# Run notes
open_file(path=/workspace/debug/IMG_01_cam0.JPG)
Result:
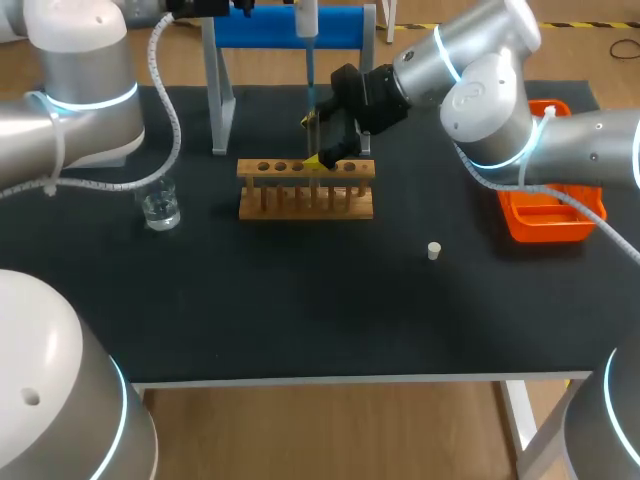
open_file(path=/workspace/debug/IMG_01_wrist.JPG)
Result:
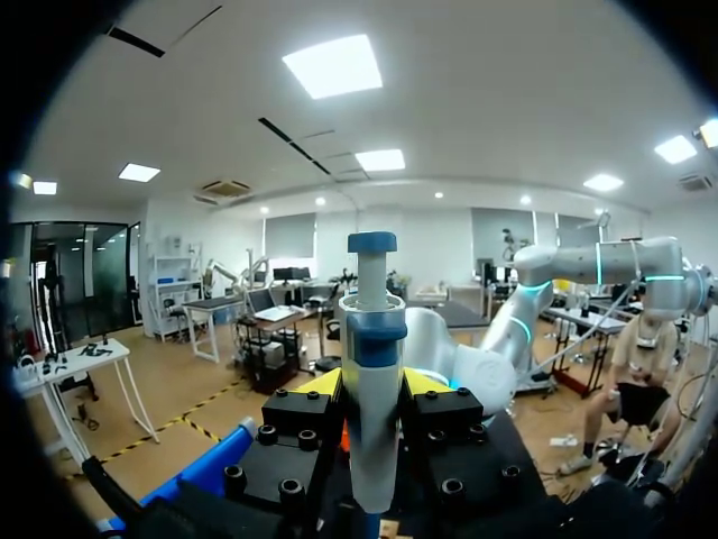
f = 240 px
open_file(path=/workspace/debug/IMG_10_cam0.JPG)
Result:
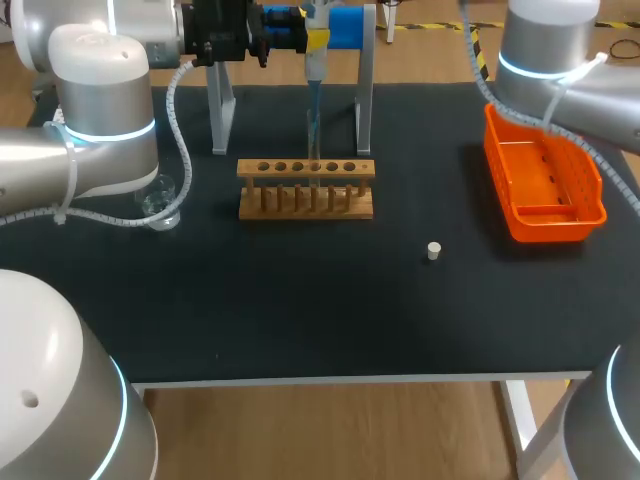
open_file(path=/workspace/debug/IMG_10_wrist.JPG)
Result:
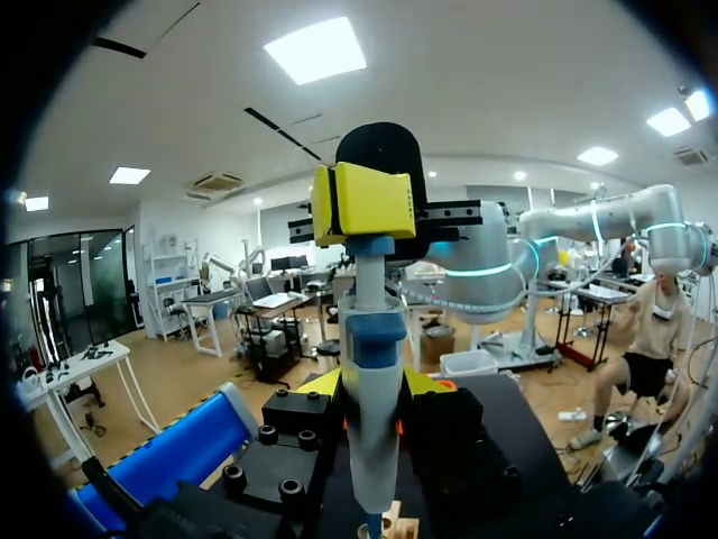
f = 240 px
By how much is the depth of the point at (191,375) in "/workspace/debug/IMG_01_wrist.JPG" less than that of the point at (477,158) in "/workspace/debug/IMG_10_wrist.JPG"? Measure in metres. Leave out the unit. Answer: 1.13
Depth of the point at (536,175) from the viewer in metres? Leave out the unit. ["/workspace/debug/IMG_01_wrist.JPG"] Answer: 2.76
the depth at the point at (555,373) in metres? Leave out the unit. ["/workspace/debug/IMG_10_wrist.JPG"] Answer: 1.59
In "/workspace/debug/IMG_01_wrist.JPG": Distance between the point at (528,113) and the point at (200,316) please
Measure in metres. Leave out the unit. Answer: 5.64
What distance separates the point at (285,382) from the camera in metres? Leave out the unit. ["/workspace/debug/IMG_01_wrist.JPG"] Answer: 2.24
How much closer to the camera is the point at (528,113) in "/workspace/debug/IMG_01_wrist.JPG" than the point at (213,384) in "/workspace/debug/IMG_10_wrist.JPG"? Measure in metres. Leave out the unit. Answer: 0.46
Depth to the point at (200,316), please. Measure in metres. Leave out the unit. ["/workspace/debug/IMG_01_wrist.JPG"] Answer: 3.65
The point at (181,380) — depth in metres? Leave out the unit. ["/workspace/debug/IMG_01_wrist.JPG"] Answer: 1.87
